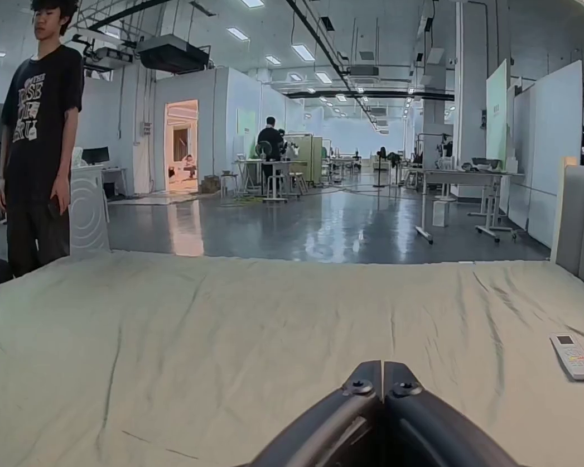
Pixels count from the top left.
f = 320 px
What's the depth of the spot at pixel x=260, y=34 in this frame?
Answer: Depth: 6802 mm.
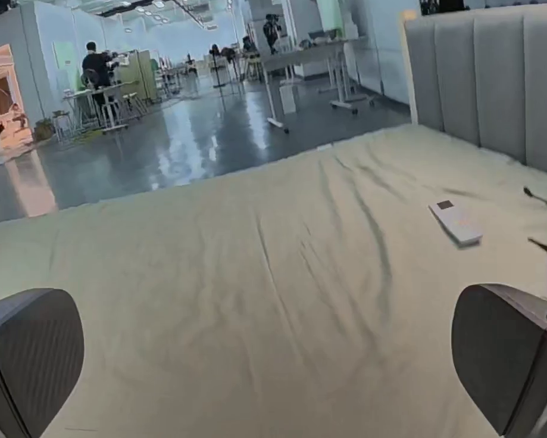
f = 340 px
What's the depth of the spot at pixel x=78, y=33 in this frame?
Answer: Depth: 5748 mm.
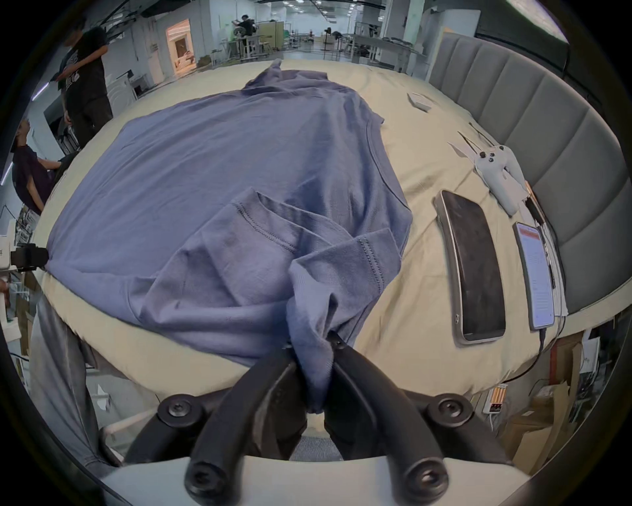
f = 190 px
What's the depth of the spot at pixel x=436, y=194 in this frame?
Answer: Depth: 181 mm.
